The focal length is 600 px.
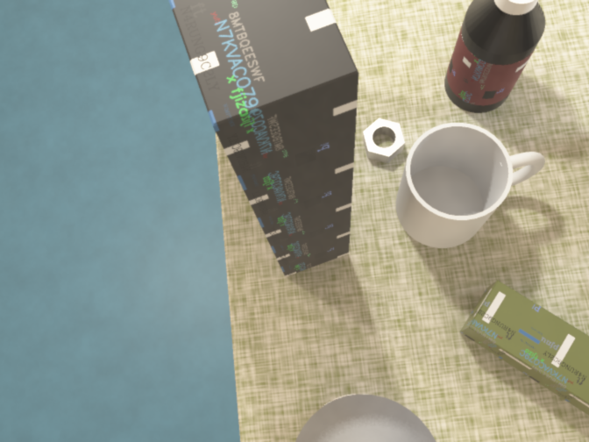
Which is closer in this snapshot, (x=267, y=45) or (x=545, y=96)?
(x=267, y=45)

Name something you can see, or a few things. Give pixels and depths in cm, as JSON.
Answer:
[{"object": "box", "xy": [280, 116], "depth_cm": 23.4}, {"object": "nut", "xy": [385, 130], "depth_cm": 53.4}, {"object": "mug", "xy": [457, 182], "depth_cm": 52.1}]

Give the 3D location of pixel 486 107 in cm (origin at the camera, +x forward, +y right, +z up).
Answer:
(53.2, 16.9, 10.0)

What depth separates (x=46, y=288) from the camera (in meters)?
1.259

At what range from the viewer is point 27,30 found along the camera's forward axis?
144.6 centimetres

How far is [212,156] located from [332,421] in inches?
42.38

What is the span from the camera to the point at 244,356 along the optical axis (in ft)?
1.632

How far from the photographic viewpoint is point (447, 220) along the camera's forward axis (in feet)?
1.423

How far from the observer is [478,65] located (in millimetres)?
473

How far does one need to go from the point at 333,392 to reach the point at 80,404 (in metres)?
0.873

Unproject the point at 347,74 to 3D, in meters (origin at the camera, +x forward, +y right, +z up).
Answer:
(0.223, 0.020, 0.055)

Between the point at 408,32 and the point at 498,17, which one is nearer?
the point at 498,17

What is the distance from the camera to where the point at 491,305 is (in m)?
0.458

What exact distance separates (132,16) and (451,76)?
43.99 inches

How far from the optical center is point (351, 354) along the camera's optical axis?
491 millimetres

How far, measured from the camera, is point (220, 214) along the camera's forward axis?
1.276 metres

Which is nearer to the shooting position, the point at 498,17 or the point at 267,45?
the point at 267,45

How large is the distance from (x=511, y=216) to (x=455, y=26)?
190 millimetres
